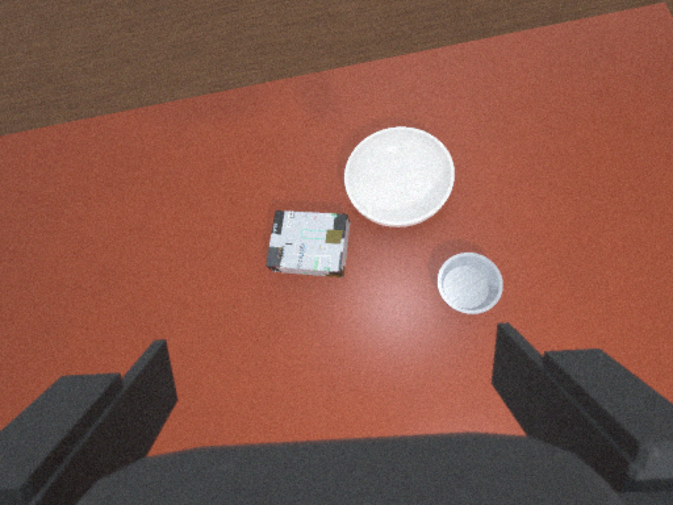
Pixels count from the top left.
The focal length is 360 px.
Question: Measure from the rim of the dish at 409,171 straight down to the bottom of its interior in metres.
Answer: 0.025

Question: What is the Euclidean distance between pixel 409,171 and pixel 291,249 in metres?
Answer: 0.148

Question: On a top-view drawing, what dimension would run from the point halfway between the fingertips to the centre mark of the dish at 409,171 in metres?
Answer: 0.178

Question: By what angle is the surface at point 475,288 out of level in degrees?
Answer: 0

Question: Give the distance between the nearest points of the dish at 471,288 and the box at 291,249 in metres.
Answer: 0.088

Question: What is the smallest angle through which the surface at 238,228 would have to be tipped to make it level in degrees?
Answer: 0

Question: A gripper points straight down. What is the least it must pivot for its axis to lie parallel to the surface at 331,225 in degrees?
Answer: 90

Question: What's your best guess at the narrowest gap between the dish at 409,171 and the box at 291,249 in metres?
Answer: 0.010

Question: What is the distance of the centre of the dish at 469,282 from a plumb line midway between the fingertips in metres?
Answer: 0.108

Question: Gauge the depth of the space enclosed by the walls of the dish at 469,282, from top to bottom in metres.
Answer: 0.020

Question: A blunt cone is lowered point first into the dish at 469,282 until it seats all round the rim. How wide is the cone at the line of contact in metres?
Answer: 0.049

